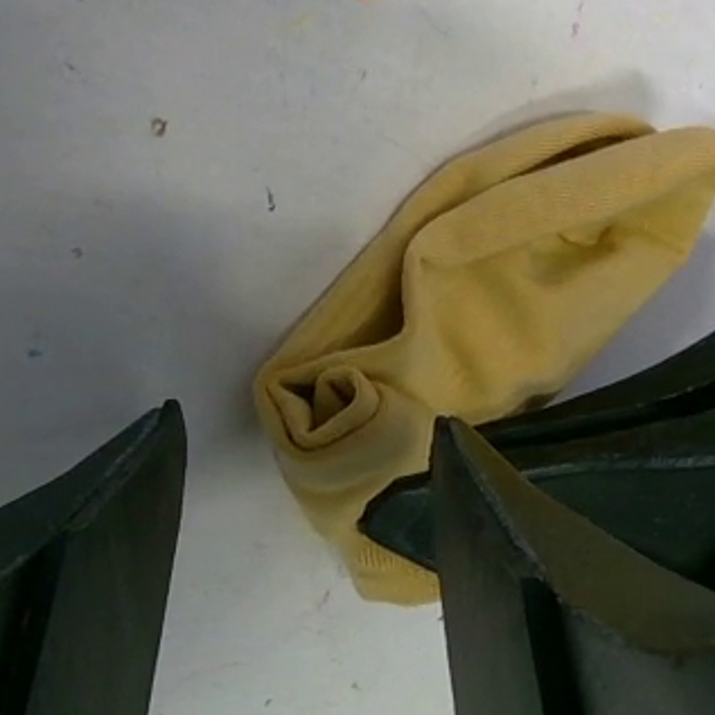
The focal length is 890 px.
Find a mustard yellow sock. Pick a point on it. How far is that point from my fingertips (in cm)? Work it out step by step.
Where the fingertips would meet: at (306, 431), depth ~ 14.9 cm
Mustard yellow sock: at (537, 240), depth ~ 17.9 cm
Ahead = object depth - fingertip depth = 17.9 - 14.9 = 3.0 cm
Right of the fingertips ~ 4.6 cm
Down from the fingertips ~ -3.5 cm
Straight-line distance = sqrt(ahead**2 + right**2 + down**2) = sqrt(3.0**2 + 4.6**2 + (-3.5)**2) = 6.5 cm
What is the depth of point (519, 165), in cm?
18.3
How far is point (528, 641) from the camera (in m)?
0.070
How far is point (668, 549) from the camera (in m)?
0.179
